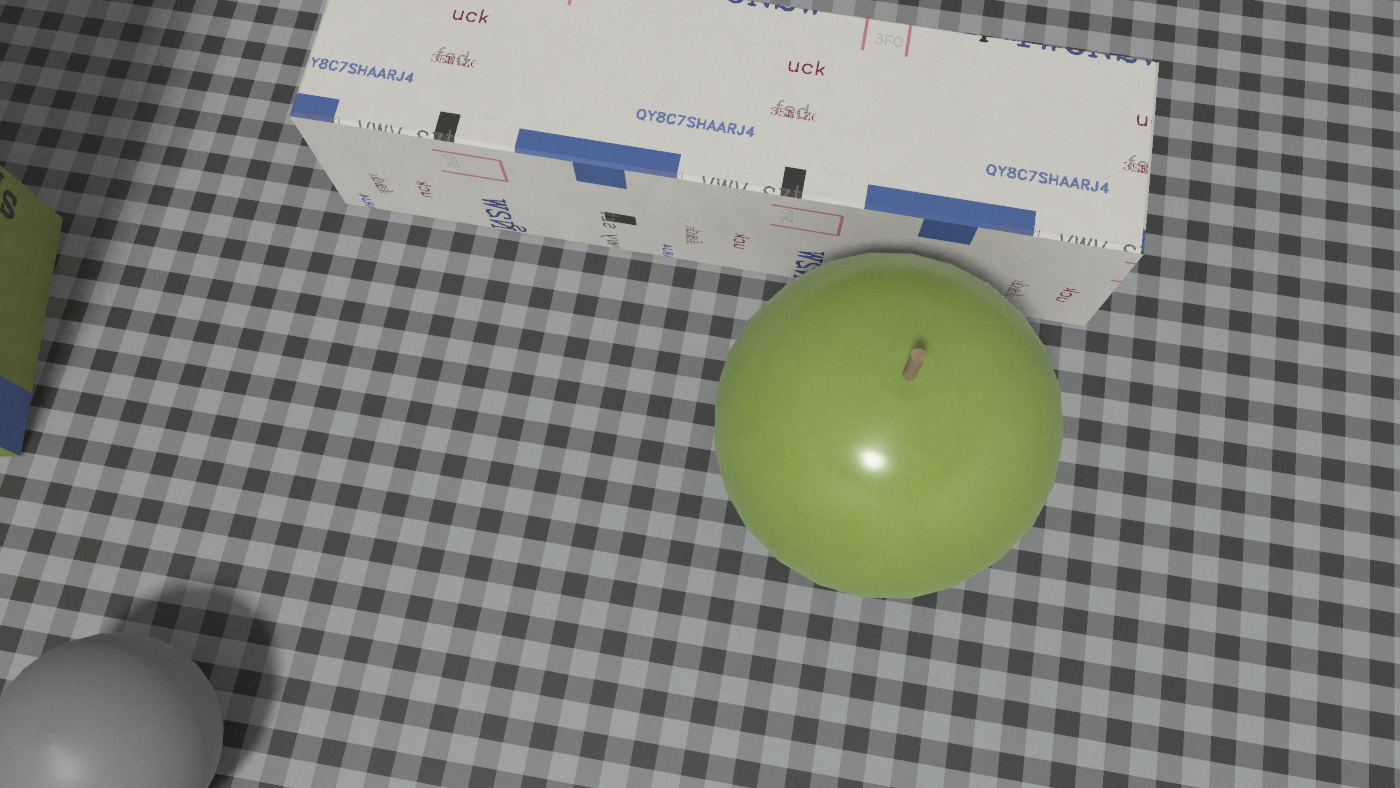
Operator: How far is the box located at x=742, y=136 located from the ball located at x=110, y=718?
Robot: 167mm.
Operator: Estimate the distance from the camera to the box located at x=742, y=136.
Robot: 252mm.
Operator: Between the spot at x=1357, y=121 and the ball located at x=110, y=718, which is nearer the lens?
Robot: The ball located at x=110, y=718.
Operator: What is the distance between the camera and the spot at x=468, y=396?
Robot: 280mm.
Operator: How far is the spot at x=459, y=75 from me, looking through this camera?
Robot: 257mm.
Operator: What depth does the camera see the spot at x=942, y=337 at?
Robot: 216mm.
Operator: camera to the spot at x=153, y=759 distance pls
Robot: 222mm.
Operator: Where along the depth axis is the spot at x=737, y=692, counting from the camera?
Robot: 259mm.
